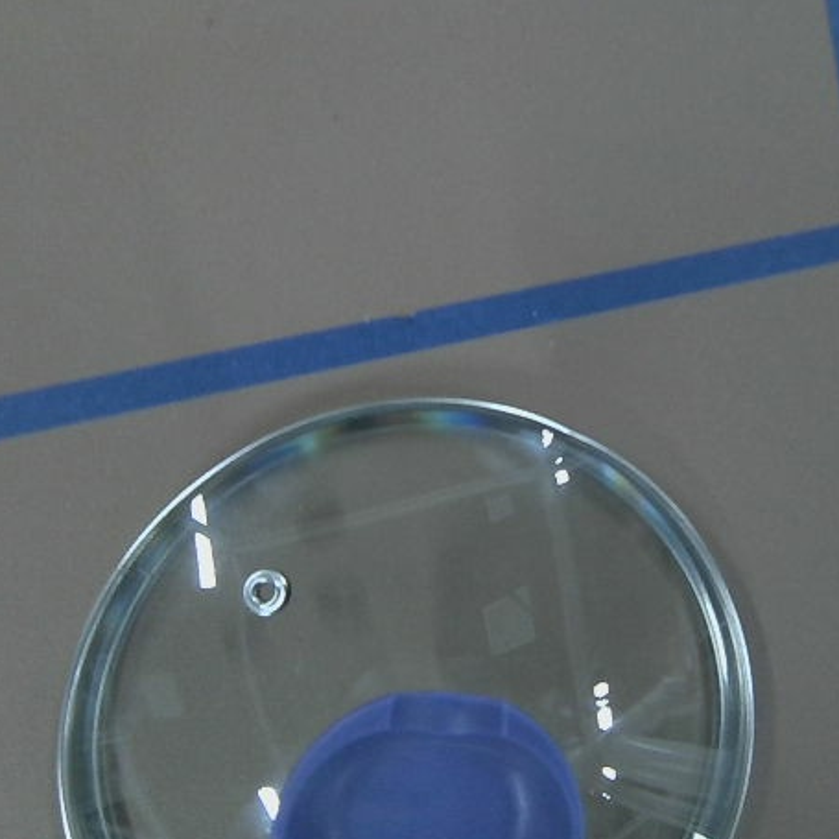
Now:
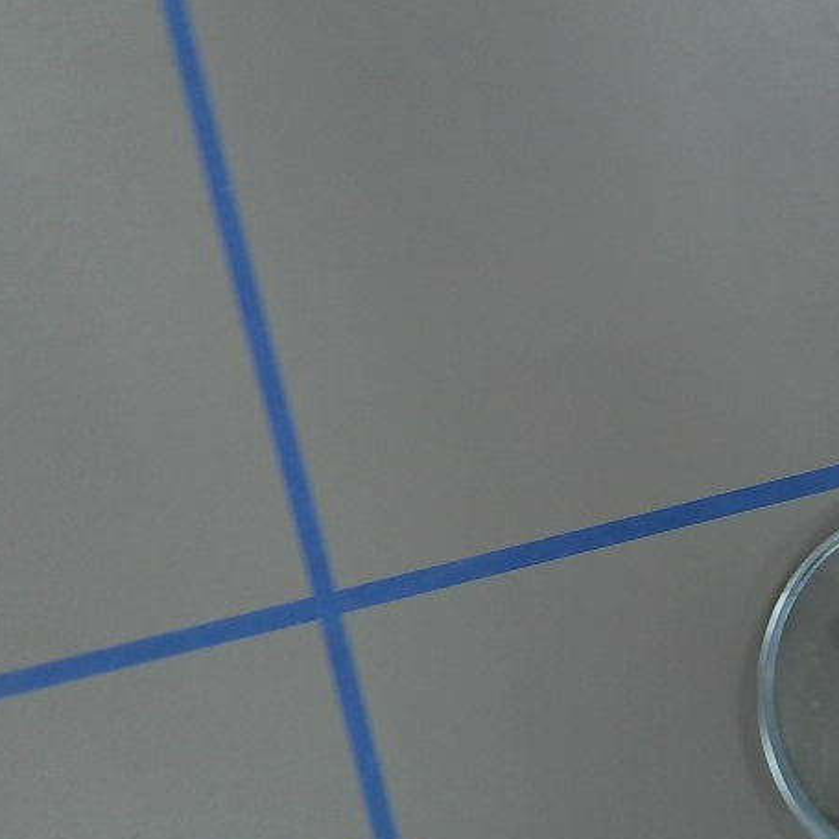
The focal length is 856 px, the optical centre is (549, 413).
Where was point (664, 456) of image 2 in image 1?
out of view
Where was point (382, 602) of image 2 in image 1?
out of view
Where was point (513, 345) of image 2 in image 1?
out of view
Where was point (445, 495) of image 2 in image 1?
out of view
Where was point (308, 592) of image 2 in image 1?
out of view
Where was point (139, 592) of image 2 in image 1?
out of view
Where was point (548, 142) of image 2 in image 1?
out of view
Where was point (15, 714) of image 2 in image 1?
out of view
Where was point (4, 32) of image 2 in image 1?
out of view
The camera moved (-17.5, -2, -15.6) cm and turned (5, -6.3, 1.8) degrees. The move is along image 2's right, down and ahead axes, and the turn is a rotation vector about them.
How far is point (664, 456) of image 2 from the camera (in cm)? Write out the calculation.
In image 1: out of view, so can't triangulate
Depth by eye ≈ 37.6 cm
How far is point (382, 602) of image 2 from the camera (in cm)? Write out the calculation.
In image 1: out of view, so can't triangulate
Depth by eye ≈ 36.6 cm
